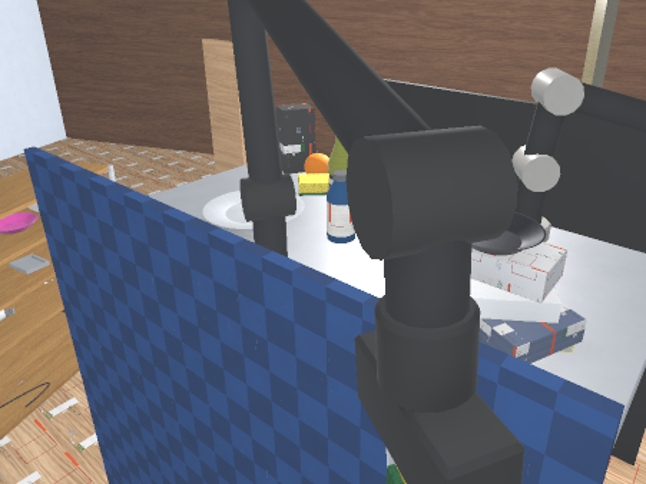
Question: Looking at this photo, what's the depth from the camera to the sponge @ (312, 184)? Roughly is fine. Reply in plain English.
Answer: I'd estimate 49 inches.

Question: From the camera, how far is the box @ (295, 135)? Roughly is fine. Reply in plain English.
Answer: The depth is 54 inches.

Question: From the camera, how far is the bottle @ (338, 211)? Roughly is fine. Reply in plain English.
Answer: Roughly 40 inches.

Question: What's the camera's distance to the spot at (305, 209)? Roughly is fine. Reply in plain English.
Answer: Approximately 47 inches.

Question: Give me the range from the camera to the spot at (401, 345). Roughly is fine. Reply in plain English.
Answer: 11 inches, roughly.

